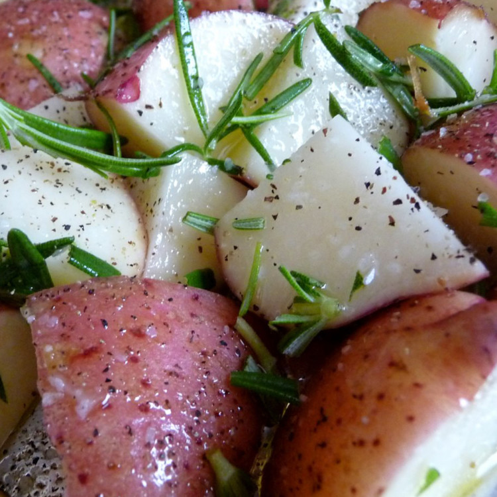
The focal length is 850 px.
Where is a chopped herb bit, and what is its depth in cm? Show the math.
Location: (252, 280)
Endpoints: (243, 315), (261, 243)
Size in the image = sqrt((261 - 243)^2 + (315 - 243)^2) = 74 px
True size: about 1.2 cm
Distance = focal length * true size / size in the image = 850 * 1.2 / 74 = 13.8 cm
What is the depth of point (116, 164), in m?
0.147
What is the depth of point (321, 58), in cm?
15.7
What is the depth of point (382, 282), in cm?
13.2
